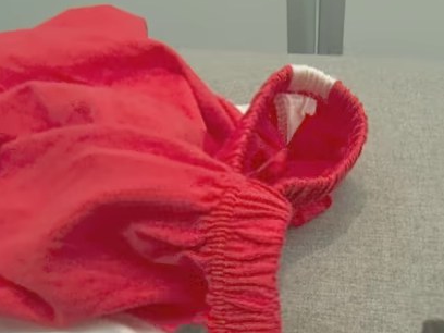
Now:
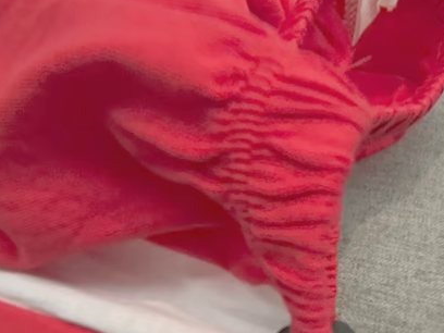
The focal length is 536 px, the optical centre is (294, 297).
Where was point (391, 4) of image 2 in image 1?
[311, 111]
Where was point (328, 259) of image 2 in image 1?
[276, 277]
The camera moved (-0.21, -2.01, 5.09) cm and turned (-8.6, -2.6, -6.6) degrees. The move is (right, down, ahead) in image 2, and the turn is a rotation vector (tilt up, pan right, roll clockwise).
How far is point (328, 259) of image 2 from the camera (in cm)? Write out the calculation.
Match in image 1: (276, 277)
Lens distortion: small
Corrected for the turn = (276, 277) rotated by (8.6, 2.6, 6.6) degrees = (307, 195)
Parallax in y = 195 − 259 = -64 px
Pixels from centre = 195 − 297 = -102 px
Depth = (focal length × move down − pixels from centre × move ahead) ÷ parallax = (536 × (-2.01) − (-102) × 5.09) ÷ (-64) = (-1077.36 − (-519.18)) ÷ (-64) = -558.18 ÷ (-64) = 8.7 cm
